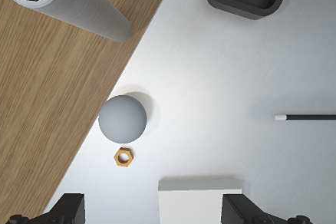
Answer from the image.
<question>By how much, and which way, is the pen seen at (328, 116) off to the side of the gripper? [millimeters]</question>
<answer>251 mm to the right or so.</answer>
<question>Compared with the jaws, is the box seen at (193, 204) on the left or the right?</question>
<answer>Pretty sure it's right.</answer>
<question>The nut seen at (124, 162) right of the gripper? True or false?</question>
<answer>false</answer>
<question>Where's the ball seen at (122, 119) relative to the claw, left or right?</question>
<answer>That's left.</answer>
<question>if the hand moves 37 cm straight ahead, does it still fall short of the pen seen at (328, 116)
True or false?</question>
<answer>false</answer>
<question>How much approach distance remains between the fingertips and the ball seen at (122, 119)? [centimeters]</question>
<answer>It's 20.9 cm.</answer>
